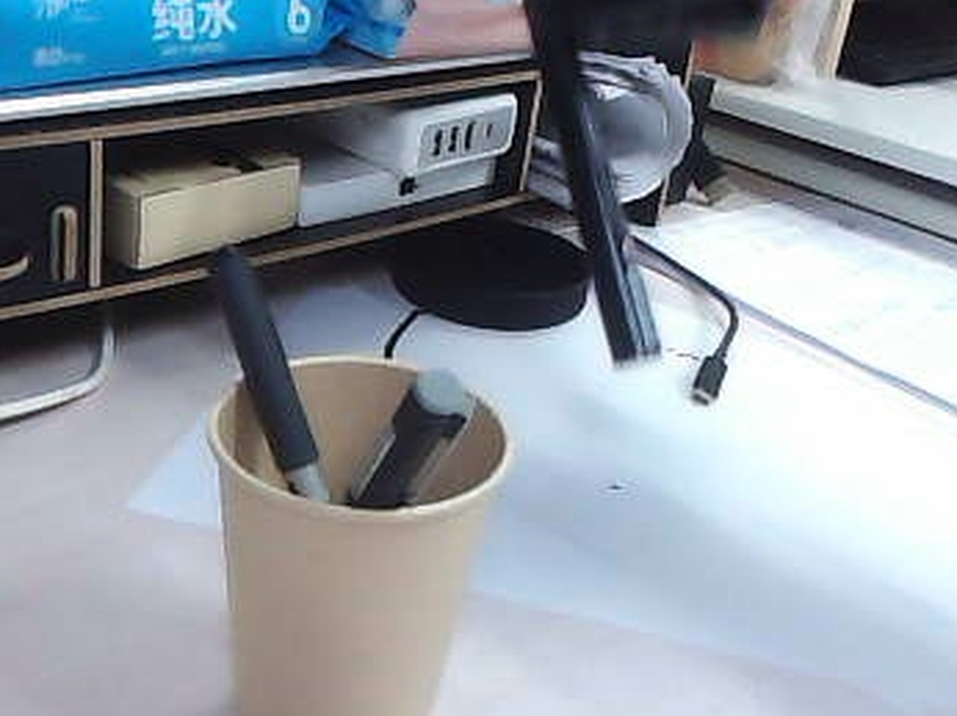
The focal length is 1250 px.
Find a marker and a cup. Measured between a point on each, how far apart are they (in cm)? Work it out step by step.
Marker: pixel (258, 341), depth: about 29.5 cm
Cup: pixel (344, 595), depth: about 29.4 cm
Difference in the image plane: about 6.3 cm
Depth difference = 29.5 - 29.4 = 0.1 cm
Total distance = sqrt(difference in the image plane^2 + depth difference^2) = sqrt(6.3^2 + 0.1^2) = 6.3 cm
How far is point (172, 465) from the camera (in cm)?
44.8
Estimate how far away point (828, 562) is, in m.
0.44
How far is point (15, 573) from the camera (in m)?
0.39
